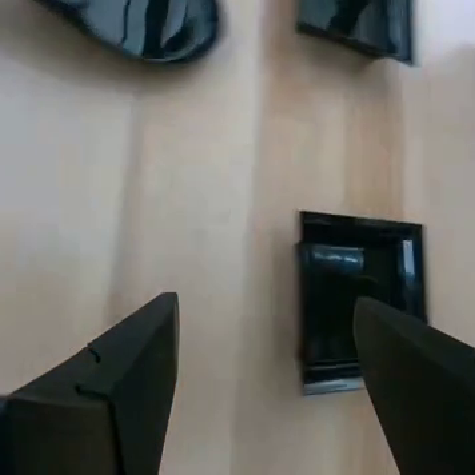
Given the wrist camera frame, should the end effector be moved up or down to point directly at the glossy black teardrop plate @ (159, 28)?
up
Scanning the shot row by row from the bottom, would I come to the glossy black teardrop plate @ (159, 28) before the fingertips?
no
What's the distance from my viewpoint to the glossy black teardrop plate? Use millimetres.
147
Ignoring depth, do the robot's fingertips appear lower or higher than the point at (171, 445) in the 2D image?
higher
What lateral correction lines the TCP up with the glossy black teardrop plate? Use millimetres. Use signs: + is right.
-36
